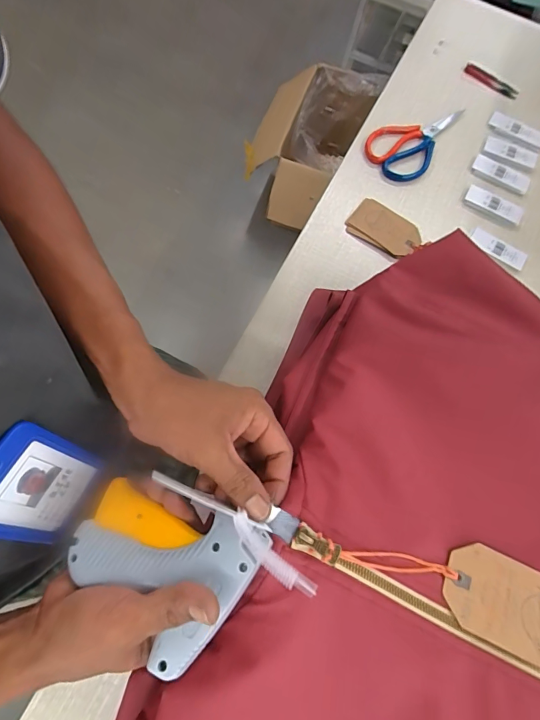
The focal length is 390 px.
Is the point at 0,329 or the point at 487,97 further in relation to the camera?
the point at 487,97

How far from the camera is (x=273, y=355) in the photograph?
513 millimetres

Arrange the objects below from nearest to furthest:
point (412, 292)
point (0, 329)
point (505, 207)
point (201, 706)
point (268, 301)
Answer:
point (0, 329)
point (201, 706)
point (412, 292)
point (268, 301)
point (505, 207)

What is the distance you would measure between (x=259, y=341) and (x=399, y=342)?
0.215 metres

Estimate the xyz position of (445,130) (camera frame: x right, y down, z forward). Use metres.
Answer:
(0.278, -0.364, 0.623)

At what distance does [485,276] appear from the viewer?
1.195ft

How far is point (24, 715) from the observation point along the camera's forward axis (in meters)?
0.381

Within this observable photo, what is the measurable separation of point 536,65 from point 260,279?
1059 mm

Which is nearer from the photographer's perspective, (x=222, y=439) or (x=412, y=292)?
(x=222, y=439)

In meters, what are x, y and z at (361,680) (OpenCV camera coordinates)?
(0.058, 0.203, 0.248)

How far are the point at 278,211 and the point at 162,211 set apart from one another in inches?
37.24

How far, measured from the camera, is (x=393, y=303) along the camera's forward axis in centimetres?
35.9

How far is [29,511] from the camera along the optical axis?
266mm

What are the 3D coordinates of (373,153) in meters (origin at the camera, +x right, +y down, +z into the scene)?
(0.159, -0.318, 0.603)

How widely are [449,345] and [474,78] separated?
598 mm

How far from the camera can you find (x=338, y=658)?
0.251 m

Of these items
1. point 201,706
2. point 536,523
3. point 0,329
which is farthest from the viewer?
point 536,523

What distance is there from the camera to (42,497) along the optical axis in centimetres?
27.3

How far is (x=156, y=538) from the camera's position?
26.1 cm

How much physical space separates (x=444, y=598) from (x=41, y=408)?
0.992 feet

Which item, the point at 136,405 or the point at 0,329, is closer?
the point at 0,329

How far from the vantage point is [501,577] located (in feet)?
0.941

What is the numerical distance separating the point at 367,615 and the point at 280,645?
0.061m
